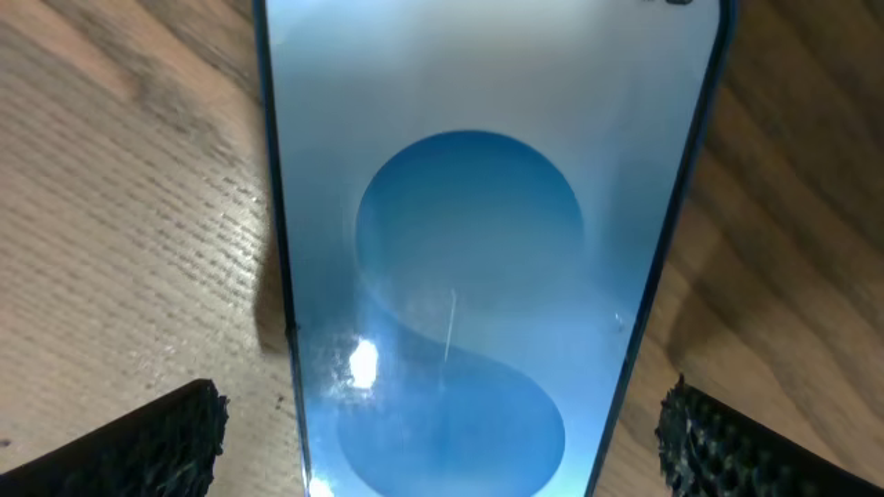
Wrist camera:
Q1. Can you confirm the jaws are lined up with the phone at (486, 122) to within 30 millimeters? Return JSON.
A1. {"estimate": false}

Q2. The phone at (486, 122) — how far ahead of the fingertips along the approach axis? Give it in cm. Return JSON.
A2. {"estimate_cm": 1.1}

